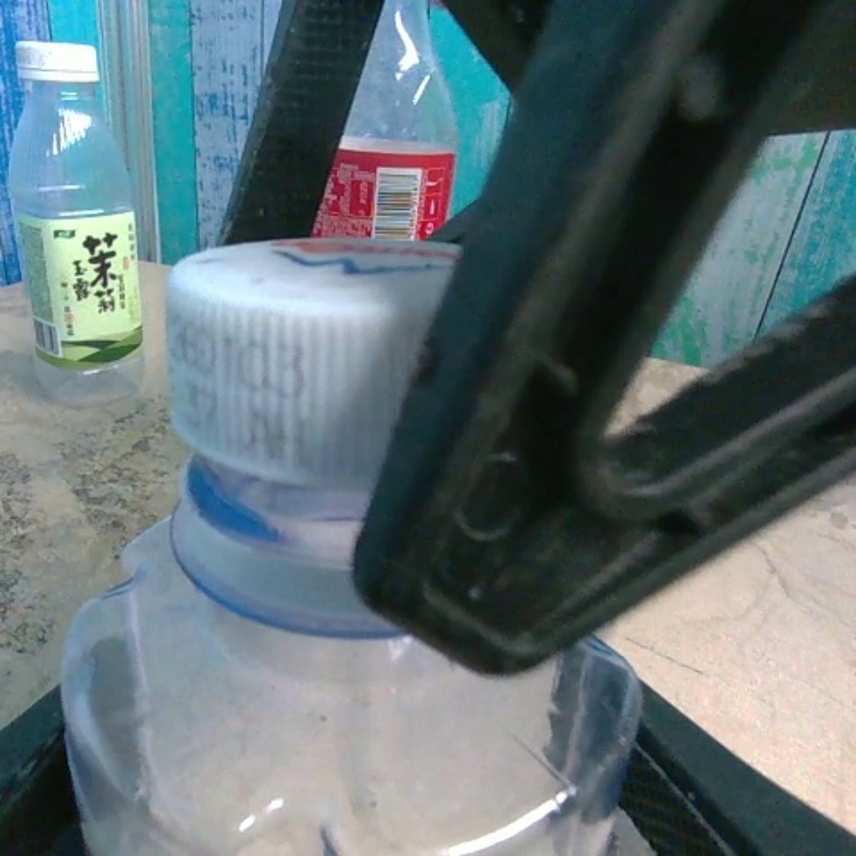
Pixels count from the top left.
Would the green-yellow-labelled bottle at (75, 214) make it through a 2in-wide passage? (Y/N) N
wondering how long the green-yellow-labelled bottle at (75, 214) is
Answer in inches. 7.6in
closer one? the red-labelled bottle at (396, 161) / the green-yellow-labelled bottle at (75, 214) the red-labelled bottle
